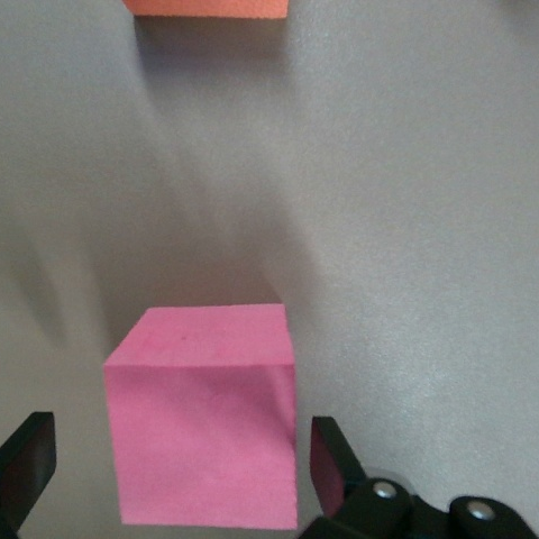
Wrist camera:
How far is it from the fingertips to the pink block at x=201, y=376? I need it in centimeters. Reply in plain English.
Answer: Something like 4.5 cm.
